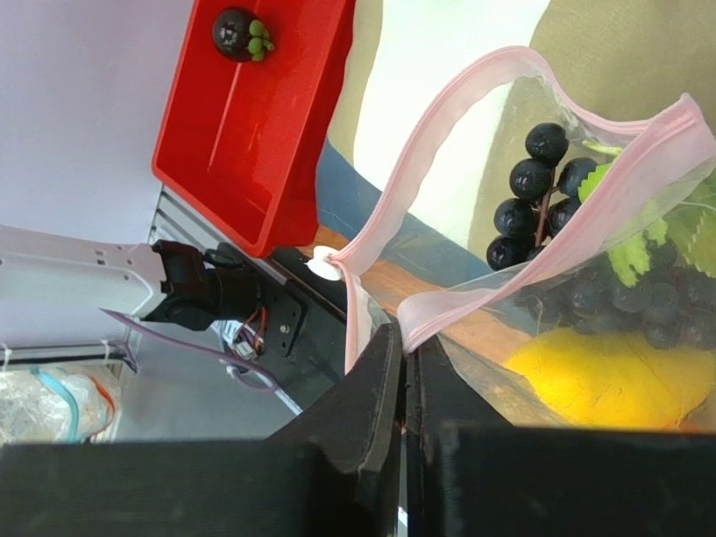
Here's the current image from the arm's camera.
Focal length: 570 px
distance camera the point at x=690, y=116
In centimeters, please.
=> 13.1 cm.
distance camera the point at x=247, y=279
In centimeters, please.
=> 69.7 cm.
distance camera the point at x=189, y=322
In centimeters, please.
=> 63.9 cm.
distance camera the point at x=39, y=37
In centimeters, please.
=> 72.4 cm.
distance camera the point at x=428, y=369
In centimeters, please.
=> 10.9 cm.
